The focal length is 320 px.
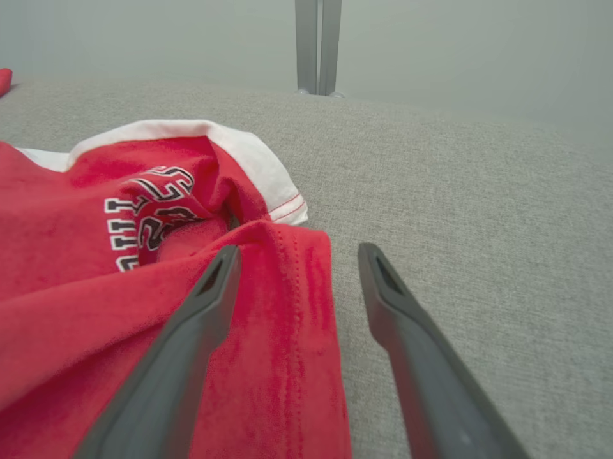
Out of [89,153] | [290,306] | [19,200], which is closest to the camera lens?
[290,306]

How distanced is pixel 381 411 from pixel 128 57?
807 millimetres

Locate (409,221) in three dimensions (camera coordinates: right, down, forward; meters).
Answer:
(0.061, -0.005, 0.190)

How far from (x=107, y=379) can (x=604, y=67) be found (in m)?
0.700

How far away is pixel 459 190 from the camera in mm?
210

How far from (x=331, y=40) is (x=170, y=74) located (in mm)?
353

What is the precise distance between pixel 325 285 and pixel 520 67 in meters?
0.591

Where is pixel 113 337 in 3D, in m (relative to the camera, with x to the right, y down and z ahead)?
(-0.054, 0.030, 0.084)

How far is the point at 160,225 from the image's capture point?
0.133 meters

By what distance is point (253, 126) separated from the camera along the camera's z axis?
0.865ft

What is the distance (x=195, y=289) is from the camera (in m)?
0.083

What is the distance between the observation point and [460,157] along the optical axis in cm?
23.7

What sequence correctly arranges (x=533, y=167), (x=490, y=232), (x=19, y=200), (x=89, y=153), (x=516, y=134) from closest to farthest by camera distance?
(x=19, y=200) < (x=89, y=153) < (x=490, y=232) < (x=533, y=167) < (x=516, y=134)

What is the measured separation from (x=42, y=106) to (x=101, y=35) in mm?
471

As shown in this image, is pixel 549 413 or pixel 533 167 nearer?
pixel 549 413

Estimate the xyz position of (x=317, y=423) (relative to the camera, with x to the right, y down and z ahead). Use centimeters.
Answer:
(0.3, 5.8, 9.4)

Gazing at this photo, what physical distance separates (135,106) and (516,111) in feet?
1.932

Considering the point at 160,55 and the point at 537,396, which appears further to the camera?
the point at 160,55

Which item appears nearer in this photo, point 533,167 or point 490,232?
point 490,232

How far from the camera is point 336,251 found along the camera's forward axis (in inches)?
6.78

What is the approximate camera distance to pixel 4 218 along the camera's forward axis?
0.114 m

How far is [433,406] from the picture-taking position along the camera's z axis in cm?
6.3

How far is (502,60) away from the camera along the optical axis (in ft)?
1.659
